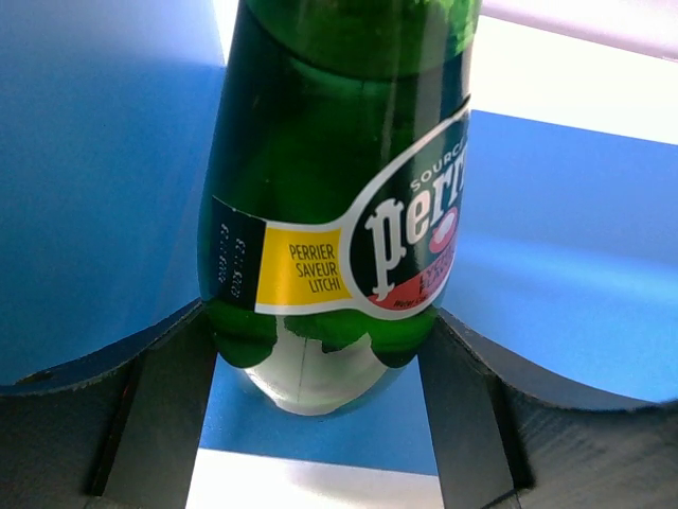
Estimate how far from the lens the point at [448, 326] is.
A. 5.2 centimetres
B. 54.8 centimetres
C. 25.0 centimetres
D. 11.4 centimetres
D
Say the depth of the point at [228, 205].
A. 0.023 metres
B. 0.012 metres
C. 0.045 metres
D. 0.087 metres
D
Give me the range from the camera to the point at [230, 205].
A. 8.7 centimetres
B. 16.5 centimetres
A
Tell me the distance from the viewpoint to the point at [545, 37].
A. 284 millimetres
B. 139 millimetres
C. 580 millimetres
A
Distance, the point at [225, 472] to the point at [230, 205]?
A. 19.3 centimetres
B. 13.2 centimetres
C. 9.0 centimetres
B
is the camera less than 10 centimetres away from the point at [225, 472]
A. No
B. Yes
A
